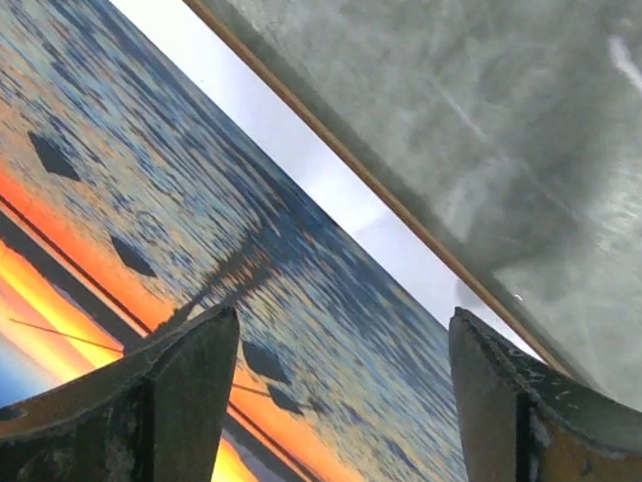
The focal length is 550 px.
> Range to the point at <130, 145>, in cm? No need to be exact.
17 cm from the camera.
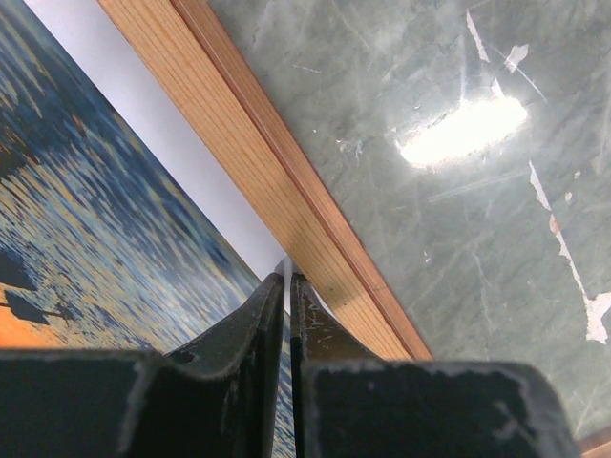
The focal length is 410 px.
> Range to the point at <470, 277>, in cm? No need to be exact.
17 cm from the camera.
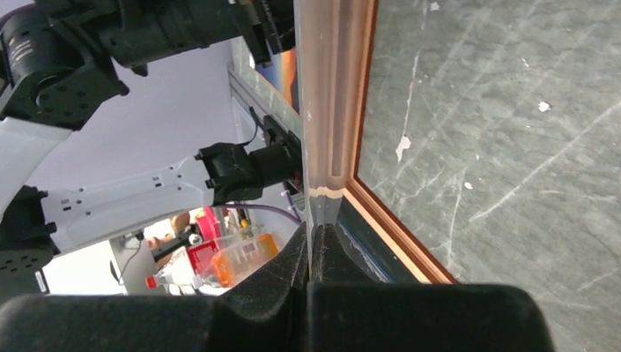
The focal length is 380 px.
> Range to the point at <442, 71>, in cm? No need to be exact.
30 cm from the camera.
